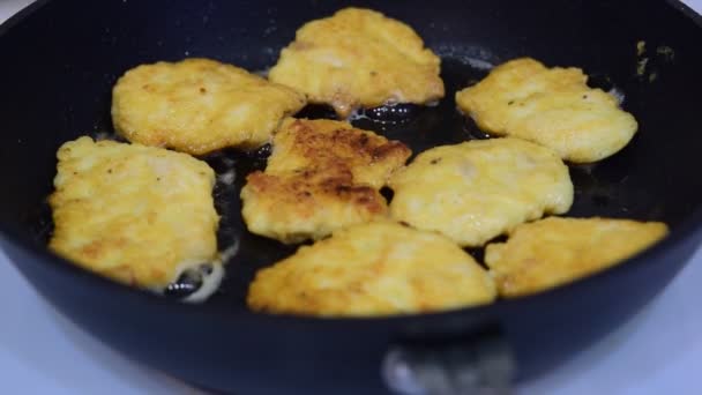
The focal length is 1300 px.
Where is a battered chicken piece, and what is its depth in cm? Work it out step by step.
Pixel: (372, 276)
Edge pixels: (252, 283), (483, 269)
Apparent size = √((483 − 252)² + (283 − 269)²) = 231 px
Real size ≈ 9.0 cm
Distance = focal length × real size ÷ apparent size = 1300 × 9.0 ÷ 231 = 50.6 cm
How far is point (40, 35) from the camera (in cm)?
60.5
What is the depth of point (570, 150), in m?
0.600
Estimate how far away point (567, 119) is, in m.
0.608
